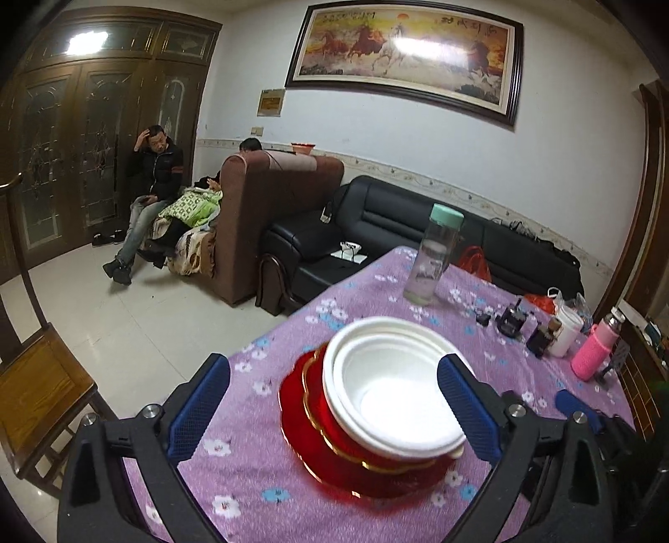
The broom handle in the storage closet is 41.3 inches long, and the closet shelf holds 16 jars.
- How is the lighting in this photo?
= Bright indoors, with some glare
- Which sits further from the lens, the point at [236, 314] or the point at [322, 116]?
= point at [322, 116]
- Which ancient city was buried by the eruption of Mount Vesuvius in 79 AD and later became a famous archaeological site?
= Pompeii was buried by that eruption.
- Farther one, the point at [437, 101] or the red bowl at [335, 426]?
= point at [437, 101]
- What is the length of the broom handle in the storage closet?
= The broom handle is 41.3 inches long.
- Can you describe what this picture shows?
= A gripper is held over a table with a floral cloth and stacked dishes, in a living room with a black sofa and people sitting in the background.
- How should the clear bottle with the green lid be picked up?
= Grip it gently around the middle of its body and keep it upright.
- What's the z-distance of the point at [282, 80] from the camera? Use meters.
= 1.83
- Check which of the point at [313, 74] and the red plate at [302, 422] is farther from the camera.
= point at [313, 74]
